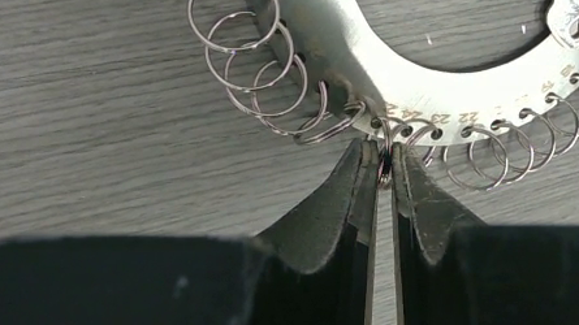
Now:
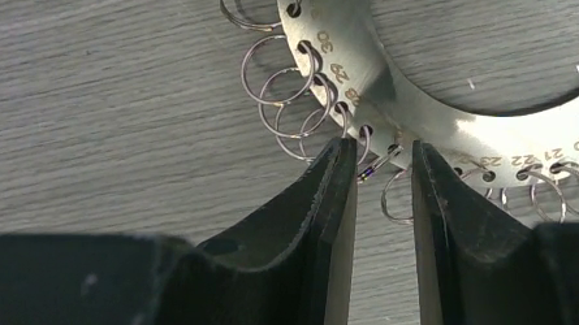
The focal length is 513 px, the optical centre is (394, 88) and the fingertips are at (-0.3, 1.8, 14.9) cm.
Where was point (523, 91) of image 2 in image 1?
[474, 49]
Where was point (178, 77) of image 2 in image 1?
[92, 16]
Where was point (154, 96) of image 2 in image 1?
[52, 40]
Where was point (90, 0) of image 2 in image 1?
out of view
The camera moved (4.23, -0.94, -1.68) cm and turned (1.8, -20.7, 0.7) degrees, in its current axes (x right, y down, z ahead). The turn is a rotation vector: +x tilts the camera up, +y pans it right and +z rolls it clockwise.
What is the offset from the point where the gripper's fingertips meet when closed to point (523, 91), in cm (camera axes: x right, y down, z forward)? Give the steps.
Match in image 1: (474, 49)
Lens distortion: small
With the camera's turn undone = (474, 49) rotated by (-1.8, 20.7, -0.7) degrees = (684, 59)
Disparity in x = 684 − 523 = 161 px
Pixels from centre = 684 − 394 = 290 px
Depth = (focal length × move right − pixels from centre × move ahead) ÷ disparity = (513 × 4.23 − 290 × (-1.68)) ÷ 161 = (2169.99 − (-487.2)) ÷ 161 = 2657.19 ÷ 161 = 16.5 cm
Right of the camera = (x − centre x) × depth ÷ focal length = (523 − 394) × 16.5 ÷ 513 = 4.1 cm
Down from the camera = (y − centre y) × depth ÷ focal length = (91 − 88) × 16.5 ÷ 513 = 0.1 cm
Offset = (right, down, depth) − fingertips = (4.1, 0.1, 16.5) − (-0.3, 1.8, 14.9) = (4.4, -1.7, 1.6) cm
Would closing now pinch that exact spot? no
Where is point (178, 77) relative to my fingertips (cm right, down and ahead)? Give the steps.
Match in image 1: (92, 16)
Lens distortion: small
With the camera's turn undone = (92, 16) rotated by (-1.8, 20.7, -0.7) degrees = (306, 43)
Disparity in x = 306 − 178 = 128 px
Pixels from centre = 306 − 394 = -88 px
Depth = (focal length × move right − pixels from centre × move ahead) ÷ disparity = (513 × 4.23 − (-88) × (-1.68)) ÷ 128 = (2169.99 − 147.84) ÷ 128 = 2022.15 ÷ 128 = 15.8 cm
Right of the camera = (x − centre x) × depth ÷ focal length = (178 − 394) × 15.8 ÷ 513 = -6.7 cm
Down from the camera = (y − centre y) × depth ÷ focal length = (77 − 88) × 15.8 ÷ 513 = -0.3 cm
Offset = (right, down, depth) − fingertips = (-6.7, -0.3, 15.8) − (-0.3, 1.8, 14.9) = (-6.4, -2.1, 0.9) cm
Would closing now pinch that exact spot? no
